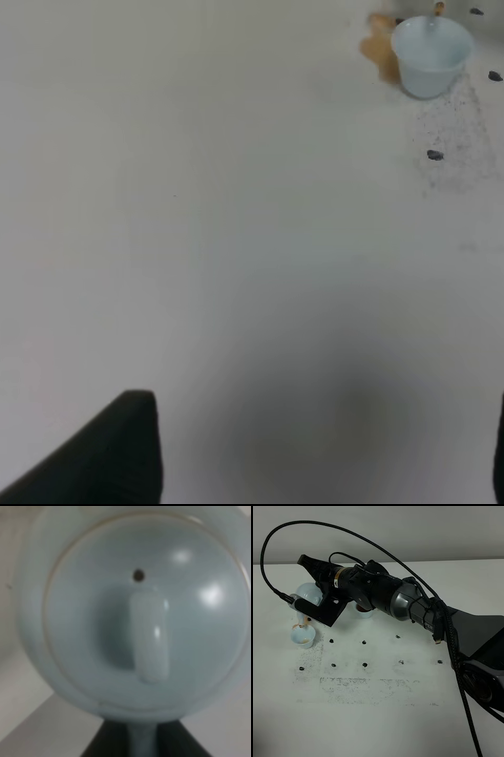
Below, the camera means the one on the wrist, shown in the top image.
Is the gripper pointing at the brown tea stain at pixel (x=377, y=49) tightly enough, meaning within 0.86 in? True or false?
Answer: false
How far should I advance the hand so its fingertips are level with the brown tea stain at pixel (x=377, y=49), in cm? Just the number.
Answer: 42.9
